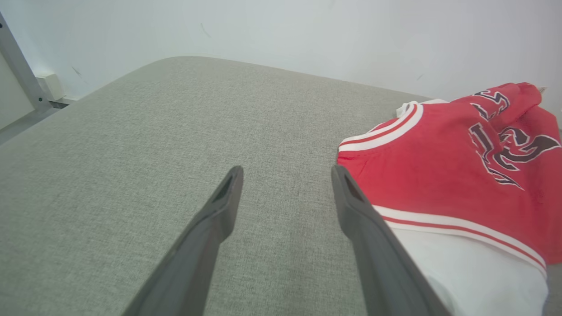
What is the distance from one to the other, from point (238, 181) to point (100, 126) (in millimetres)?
235

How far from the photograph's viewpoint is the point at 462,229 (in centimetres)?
16.6

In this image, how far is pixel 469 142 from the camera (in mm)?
210

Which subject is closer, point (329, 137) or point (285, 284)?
point (285, 284)

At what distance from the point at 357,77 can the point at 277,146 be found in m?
0.455

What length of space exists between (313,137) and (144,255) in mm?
191

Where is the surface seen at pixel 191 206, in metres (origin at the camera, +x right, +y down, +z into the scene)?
(-0.072, 0.040, 0.177)

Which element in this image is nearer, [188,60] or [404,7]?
[188,60]

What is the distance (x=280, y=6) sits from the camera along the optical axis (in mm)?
520

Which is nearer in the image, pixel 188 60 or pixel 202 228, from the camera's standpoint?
pixel 202 228

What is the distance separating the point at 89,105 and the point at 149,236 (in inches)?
9.12

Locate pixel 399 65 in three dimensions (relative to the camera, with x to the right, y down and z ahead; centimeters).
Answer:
(30.4, -23.7, 55.5)

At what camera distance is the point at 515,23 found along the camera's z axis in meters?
0.462

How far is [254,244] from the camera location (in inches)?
6.38

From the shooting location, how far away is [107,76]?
67.5 cm

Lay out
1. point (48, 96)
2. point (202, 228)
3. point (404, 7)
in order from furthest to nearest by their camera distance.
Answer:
point (48, 96), point (404, 7), point (202, 228)

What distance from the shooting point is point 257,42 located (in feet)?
1.870

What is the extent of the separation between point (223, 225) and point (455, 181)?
20.8 cm

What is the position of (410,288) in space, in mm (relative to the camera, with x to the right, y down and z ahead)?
(33, 33, 52)

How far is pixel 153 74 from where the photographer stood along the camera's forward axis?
0.364 m

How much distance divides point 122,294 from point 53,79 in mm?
894

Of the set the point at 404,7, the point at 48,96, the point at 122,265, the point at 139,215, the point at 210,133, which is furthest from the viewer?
the point at 48,96

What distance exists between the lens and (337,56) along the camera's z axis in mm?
564
